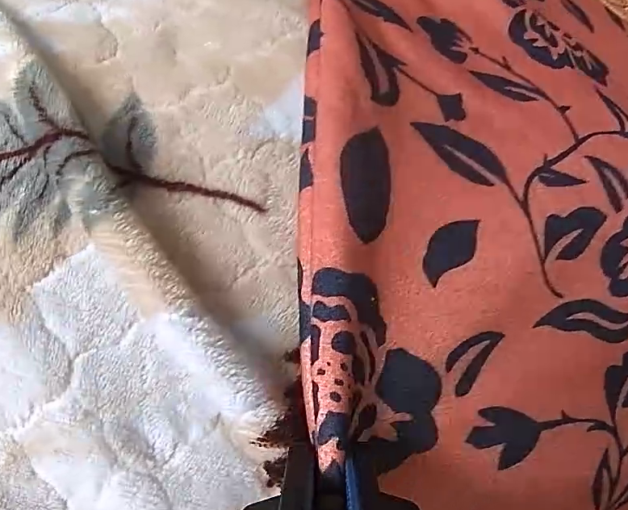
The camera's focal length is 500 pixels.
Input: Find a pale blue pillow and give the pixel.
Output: pale blue pillow not visible
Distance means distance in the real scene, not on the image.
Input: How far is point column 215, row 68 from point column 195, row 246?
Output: 2.8 in
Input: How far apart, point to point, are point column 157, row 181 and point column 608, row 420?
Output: 7.2 in
